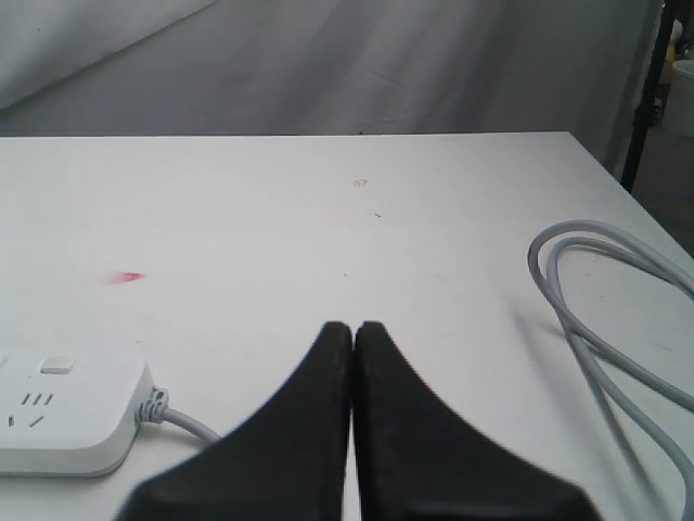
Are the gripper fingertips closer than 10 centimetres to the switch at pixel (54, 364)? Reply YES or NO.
NO
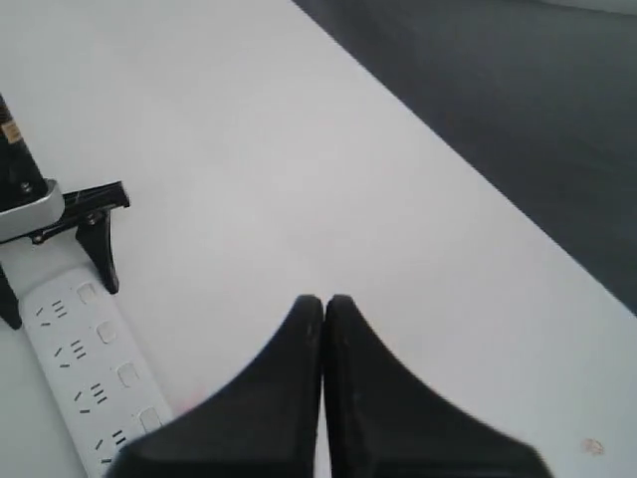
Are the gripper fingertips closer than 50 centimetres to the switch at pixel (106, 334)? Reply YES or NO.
YES
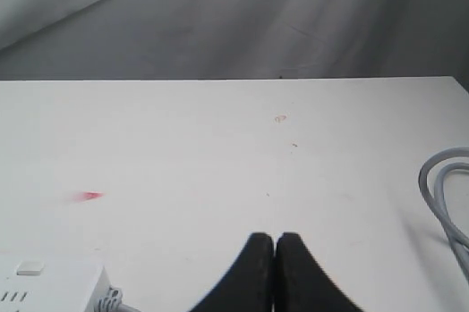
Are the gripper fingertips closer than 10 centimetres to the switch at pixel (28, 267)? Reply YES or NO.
NO
